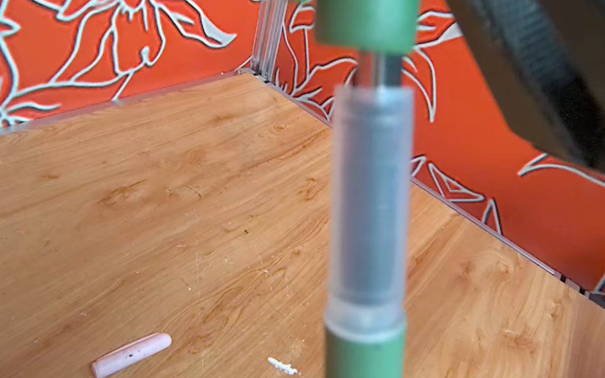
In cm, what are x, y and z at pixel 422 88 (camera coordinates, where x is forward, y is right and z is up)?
(70.4, 20.4, 15.8)

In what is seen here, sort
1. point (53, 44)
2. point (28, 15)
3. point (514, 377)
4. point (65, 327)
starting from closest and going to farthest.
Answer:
point (65, 327)
point (514, 377)
point (28, 15)
point (53, 44)

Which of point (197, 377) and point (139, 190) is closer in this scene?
point (197, 377)

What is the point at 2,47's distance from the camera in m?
0.529

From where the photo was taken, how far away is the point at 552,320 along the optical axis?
51.7cm

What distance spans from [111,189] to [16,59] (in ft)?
0.619

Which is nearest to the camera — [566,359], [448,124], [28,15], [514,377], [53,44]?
[514,377]

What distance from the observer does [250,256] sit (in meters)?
0.486

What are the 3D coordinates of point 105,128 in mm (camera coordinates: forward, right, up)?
(595, -251, 75)

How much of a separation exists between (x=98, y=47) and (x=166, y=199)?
0.241 meters

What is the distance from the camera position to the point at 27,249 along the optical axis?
43.2cm

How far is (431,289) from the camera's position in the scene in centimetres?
51.0

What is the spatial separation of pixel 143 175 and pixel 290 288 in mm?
224

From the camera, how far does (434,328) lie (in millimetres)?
468

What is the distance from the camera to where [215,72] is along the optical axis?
0.810m

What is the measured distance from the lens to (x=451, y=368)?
43.3 centimetres

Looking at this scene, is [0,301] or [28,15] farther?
[28,15]

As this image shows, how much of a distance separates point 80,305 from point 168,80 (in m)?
0.424

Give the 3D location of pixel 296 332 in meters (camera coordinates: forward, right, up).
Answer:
(0.426, -0.002, -0.130)

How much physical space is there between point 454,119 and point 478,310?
310 mm

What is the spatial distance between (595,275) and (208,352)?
59.3cm

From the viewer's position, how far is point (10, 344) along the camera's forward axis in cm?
36.4

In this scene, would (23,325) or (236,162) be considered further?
(236,162)
